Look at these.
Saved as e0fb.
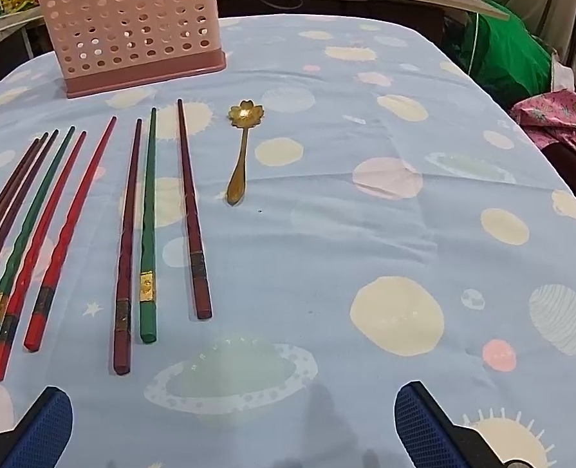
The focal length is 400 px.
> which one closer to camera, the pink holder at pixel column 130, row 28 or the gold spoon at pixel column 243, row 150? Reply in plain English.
The gold spoon is nearer.
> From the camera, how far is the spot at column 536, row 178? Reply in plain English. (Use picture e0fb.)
It's 282 millimeters away.
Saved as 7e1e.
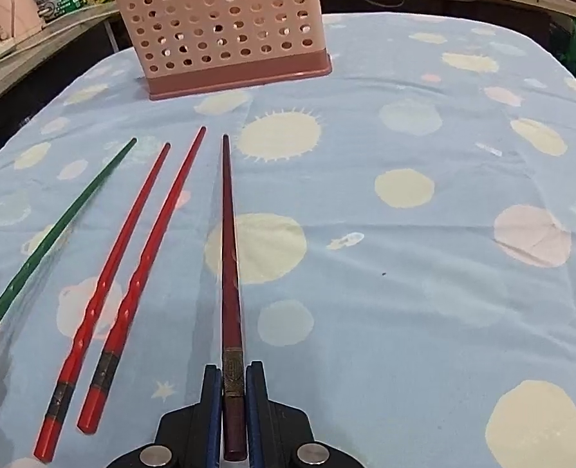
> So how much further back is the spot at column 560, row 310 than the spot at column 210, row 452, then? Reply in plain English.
My estimate is 84 millimeters.
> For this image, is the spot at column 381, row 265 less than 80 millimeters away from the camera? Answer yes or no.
no
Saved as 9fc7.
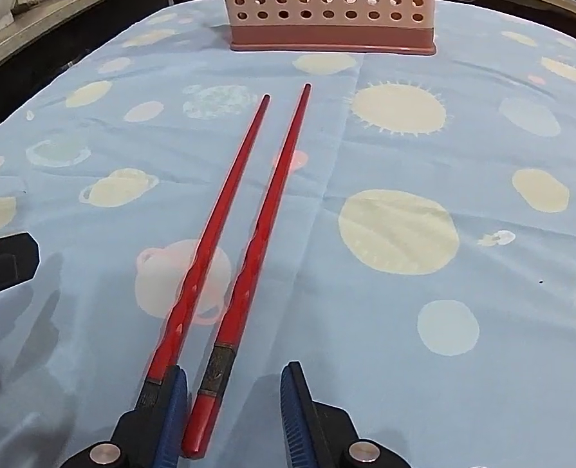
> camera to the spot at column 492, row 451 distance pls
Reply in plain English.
Its depth is about 104 millimeters.
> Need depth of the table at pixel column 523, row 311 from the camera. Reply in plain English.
139 millimeters or so.
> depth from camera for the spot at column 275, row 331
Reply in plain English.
I'd estimate 141 millimeters.
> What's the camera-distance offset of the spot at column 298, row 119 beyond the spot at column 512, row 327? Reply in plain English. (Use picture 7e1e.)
Close to 144 millimeters.
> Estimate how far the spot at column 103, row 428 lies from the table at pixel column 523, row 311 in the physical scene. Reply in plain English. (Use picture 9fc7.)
I'd say 166 millimeters.
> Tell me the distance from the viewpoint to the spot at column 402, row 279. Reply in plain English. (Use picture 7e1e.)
Around 182 millimeters.
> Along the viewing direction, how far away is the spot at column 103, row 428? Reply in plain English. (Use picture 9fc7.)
It's about 116 millimeters away.
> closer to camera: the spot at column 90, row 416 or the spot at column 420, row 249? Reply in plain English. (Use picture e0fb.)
That's the spot at column 90, row 416.
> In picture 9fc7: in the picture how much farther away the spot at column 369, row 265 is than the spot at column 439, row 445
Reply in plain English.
Roughly 52 millimeters.
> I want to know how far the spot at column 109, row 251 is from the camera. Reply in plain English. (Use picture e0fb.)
About 221 millimeters.
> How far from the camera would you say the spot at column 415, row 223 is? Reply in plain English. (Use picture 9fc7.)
I'd estimate 174 millimeters.
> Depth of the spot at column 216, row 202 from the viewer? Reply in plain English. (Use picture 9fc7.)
Somewhere near 191 millimeters.
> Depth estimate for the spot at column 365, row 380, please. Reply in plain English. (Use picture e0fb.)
Estimated at 167 millimeters.
